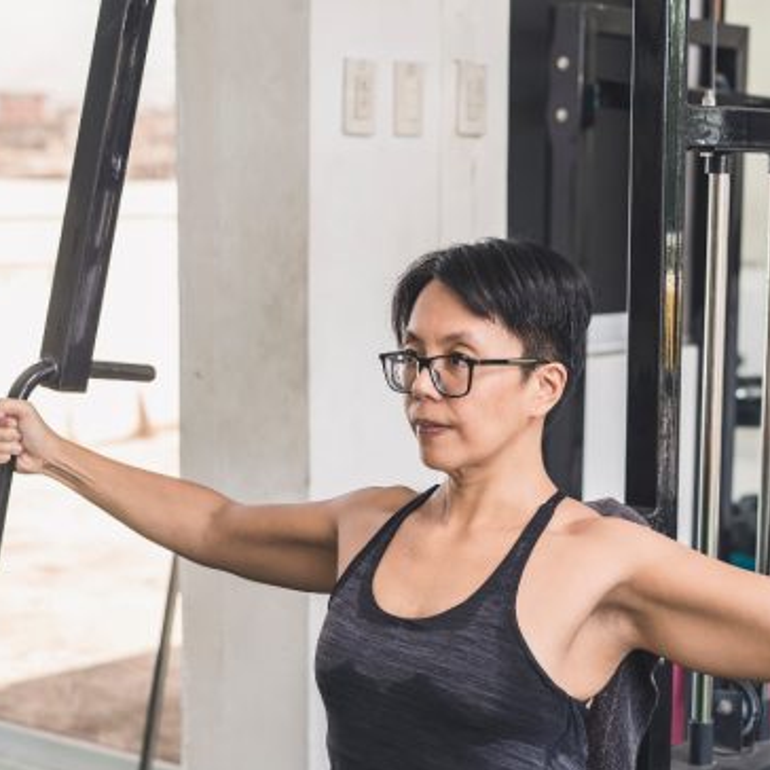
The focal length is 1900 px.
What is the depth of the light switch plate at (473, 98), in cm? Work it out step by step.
Opposite edges: (472, 60), (471, 138)
Actual span ≈ 12.8 cm
Span in the image = √((472 − 471)² + (138 − 60)²) = 78 px
Distance = focal length × actual span / span in the image = 1900 × 12.8 / 78 = 311.8 cm
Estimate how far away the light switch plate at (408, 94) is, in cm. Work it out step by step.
Opposite edges: (409, 61), (408, 137)
Actual span ≈ 12.1 cm
Span in the image = √((409 − 408)² + (137 − 61)²) = 76 px
Distance = focal length × actual span / span in the image = 1900 × 12.1 / 76 = 302.5 cm
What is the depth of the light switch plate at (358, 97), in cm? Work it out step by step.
Opposite edges: (360, 58), (358, 137)
Actual span ≈ 12.1 cm
Span in the image = √((360 − 358)² + (137 − 58)²) = 79 px
Distance = focal length × actual span / span in the image = 1900 × 12.1 / 79 = 291.0 cm
